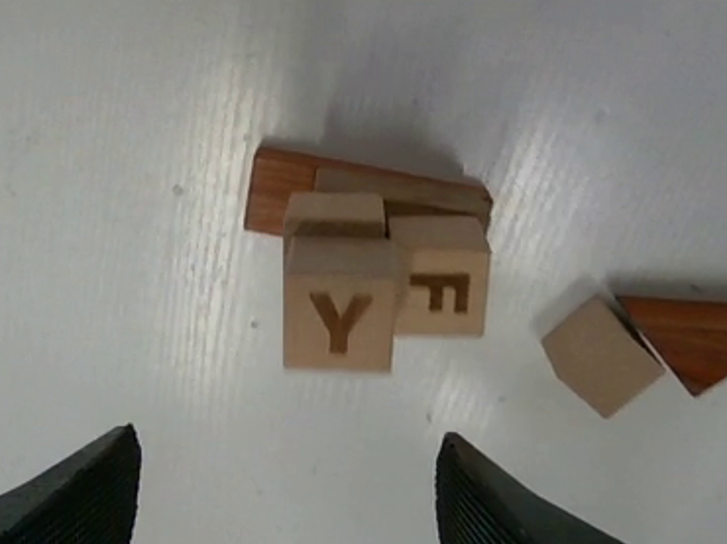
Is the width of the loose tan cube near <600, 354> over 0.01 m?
Yes.
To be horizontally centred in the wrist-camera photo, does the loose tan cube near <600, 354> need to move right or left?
Left.
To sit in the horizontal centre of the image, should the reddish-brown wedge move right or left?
Left.
